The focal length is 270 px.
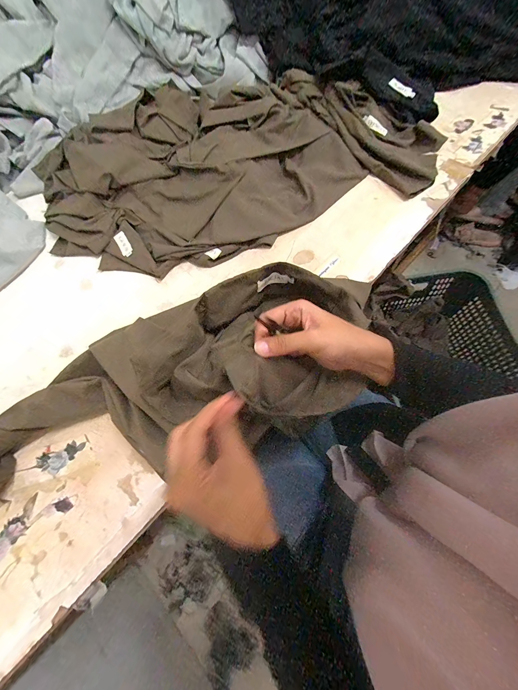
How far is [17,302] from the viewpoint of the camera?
1.540ft

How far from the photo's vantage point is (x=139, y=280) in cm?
47.0

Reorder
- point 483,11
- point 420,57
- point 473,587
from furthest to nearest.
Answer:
1. point 420,57
2. point 483,11
3. point 473,587

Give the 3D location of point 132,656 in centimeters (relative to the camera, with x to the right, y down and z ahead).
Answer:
(-29.2, 72.0, 62.9)

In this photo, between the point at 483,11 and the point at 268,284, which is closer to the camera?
the point at 268,284

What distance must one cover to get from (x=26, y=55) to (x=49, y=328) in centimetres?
57.9

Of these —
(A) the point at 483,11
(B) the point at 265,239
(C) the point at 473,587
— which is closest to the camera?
(C) the point at 473,587

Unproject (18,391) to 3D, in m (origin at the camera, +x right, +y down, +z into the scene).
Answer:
(-0.349, 0.067, 0.395)

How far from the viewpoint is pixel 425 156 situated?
53.4cm

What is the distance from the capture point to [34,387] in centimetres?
39.5

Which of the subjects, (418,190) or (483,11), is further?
(483,11)

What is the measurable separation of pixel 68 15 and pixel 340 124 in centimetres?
59.8

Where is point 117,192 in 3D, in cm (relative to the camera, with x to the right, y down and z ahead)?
(-27.1, -29.3, 52.2)

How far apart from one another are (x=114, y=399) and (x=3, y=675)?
10.74 inches

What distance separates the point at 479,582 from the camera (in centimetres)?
16.0

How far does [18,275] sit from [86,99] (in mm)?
415

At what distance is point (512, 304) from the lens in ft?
4.156

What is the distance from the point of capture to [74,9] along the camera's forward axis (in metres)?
0.552

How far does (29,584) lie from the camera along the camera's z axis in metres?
0.296

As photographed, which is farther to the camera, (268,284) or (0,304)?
(0,304)

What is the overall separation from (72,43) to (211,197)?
1.539 feet

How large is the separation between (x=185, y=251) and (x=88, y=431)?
31.4 cm

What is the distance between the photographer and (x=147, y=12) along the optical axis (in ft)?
1.795
